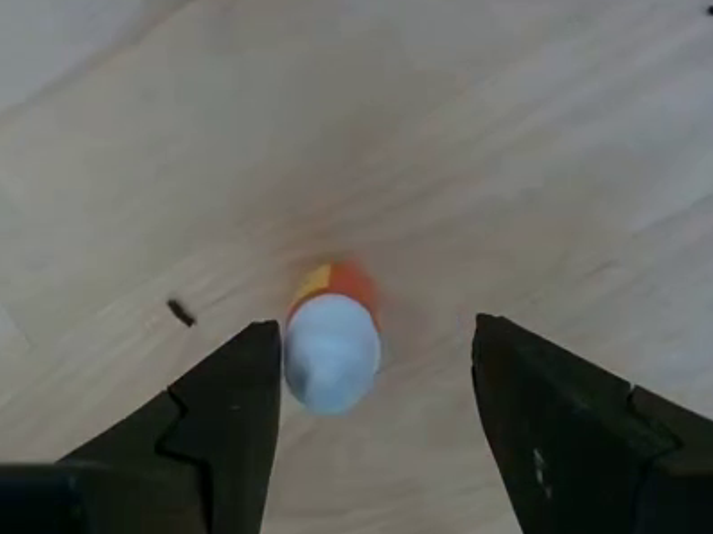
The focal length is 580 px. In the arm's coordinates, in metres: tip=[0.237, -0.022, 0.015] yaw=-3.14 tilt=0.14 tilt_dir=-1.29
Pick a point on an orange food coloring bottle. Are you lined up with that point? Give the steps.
Orange food coloring bottle: at (334, 342)
Spot straight below the gripper: (371, 331)
Error right in the image ≈ -0.007 m
Error up in the image ≈ 0.001 m
Image right, in the arm's axes = (cos(yaw), sin(yaw)) = (cos(-3.14), sin(-3.14)) = (-1.000, -0.002)
Image up, in the arm's axes = (-sin(yaw), cos(yaw)) = (0.002, -1.000)
Move = error right × image right + error up × image up = -0.007 × (-1.000, -0.002) + 0.001 × (0.002, -1.000) = (0.007, -0.001) m
Goal = tip + move = (0.237, -0.022) + (0.007, -0.001) = (0.244, -0.023) m
Distance to move = √(0.007² + (-0.001)²) = 0.007 m
Lined up (within 0.02 m)? 0.007 < 0.02, so yes
